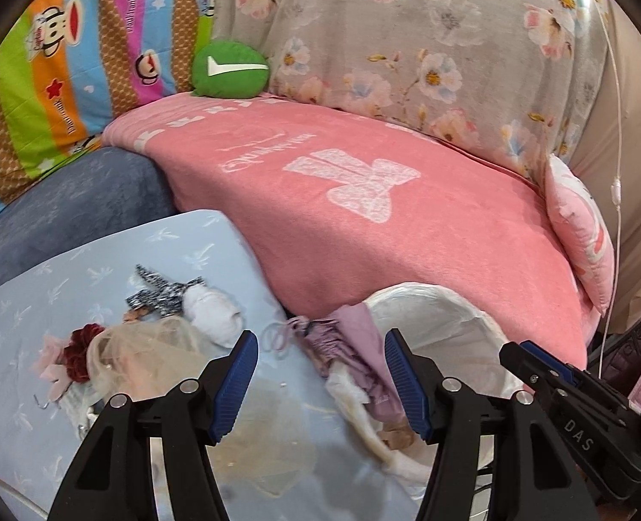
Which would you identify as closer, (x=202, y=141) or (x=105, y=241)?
(x=105, y=241)

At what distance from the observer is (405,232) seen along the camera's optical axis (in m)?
0.382

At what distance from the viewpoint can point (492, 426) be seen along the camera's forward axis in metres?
0.059

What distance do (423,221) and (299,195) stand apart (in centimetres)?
21.0

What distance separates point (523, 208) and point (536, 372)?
63.7cm

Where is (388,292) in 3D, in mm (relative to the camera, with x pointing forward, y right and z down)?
(322, 86, 40)

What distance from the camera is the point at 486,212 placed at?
48.4cm

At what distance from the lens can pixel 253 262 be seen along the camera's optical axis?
0.363 metres

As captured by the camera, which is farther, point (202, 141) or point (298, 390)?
point (202, 141)

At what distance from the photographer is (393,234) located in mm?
373

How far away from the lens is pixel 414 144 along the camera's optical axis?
0.705 meters

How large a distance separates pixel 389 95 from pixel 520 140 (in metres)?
0.493

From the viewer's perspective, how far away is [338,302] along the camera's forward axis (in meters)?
0.435

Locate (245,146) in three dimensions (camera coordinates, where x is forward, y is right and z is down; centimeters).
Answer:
(52.3, -16.5, -25.2)

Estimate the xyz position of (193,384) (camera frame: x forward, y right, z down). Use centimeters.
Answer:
(7.3, -4.2, 4.1)

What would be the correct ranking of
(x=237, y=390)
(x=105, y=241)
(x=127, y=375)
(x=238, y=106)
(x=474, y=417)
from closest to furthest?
1. (x=474, y=417)
2. (x=237, y=390)
3. (x=127, y=375)
4. (x=105, y=241)
5. (x=238, y=106)

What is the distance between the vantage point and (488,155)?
0.725 m

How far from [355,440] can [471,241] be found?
36.5cm

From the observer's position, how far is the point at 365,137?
0.673m

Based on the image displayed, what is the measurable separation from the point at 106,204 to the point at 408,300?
2.292 ft

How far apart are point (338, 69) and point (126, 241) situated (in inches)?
36.14

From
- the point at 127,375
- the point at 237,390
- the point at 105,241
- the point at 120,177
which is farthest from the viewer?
the point at 120,177

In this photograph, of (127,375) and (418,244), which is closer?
(127,375)
